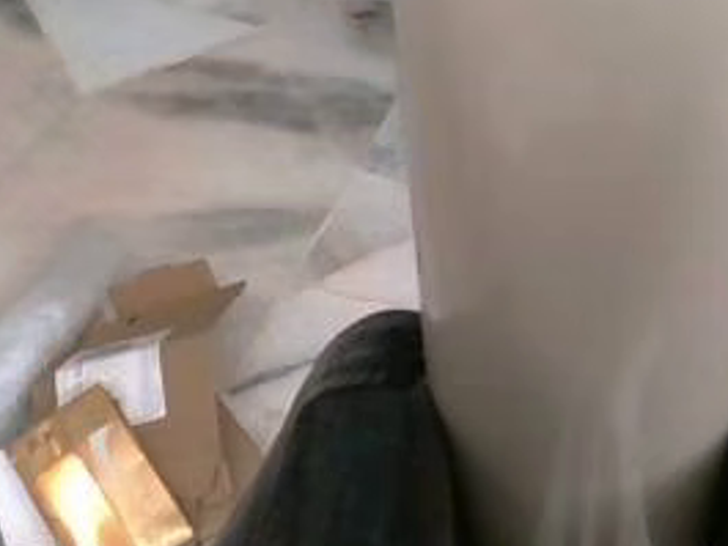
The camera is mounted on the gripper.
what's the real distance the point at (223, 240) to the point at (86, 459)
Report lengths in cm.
30.5 centimetres
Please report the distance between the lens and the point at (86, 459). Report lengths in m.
0.851 metres
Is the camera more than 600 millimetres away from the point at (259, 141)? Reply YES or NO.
YES
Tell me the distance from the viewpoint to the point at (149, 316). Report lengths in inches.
38.1 inches
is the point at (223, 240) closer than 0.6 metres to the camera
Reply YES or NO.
NO
